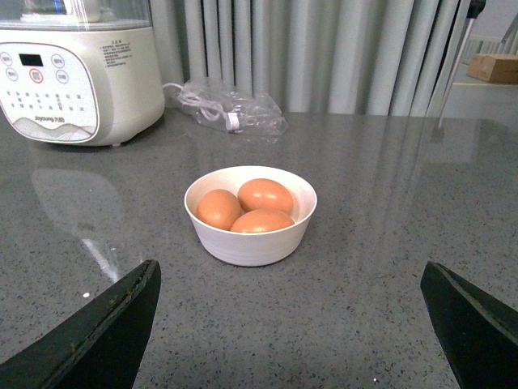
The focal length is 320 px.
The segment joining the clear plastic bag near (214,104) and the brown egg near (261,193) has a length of 35.1 cm.
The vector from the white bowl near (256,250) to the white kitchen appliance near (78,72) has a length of 34.8 cm.
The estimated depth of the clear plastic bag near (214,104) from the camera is 60.8 cm.
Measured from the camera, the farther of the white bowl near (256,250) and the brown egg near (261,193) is the brown egg.
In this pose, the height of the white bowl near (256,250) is 4.6 cm.
